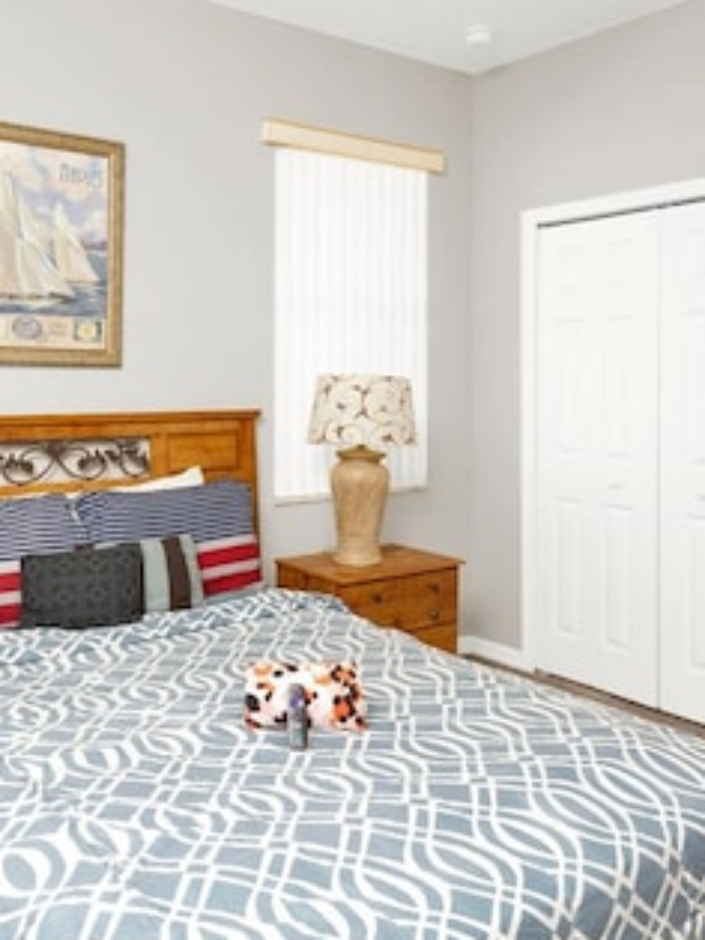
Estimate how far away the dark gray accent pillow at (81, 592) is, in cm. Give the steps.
Endpoints: (20, 593), (143, 583)
Real size ~ 35.1 cm
Apparent size = sqrt((143 - 20)**2 + (593 - 583)**2) = 123 px
Focal length ~ 970 px
Depth = focal length * real size / apparent size = 970 * 35.1 / 123 = 276.8 cm
